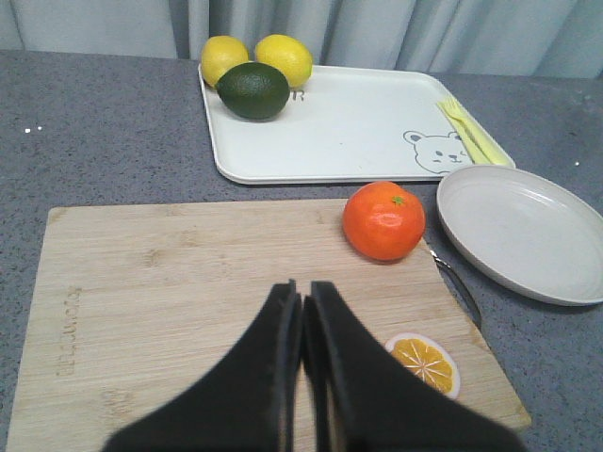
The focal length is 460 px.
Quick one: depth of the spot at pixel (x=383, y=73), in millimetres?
726 mm.
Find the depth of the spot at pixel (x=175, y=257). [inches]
Estimated at 14.6 in.
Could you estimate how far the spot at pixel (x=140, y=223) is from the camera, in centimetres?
The camera is 39.0 cm from the spot at pixel (x=140, y=223).
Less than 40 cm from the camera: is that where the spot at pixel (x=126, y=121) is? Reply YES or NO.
NO.
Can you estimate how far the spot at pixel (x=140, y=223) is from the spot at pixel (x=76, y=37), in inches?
It's about 13.9 in.
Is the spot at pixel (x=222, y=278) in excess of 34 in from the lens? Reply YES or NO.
NO.
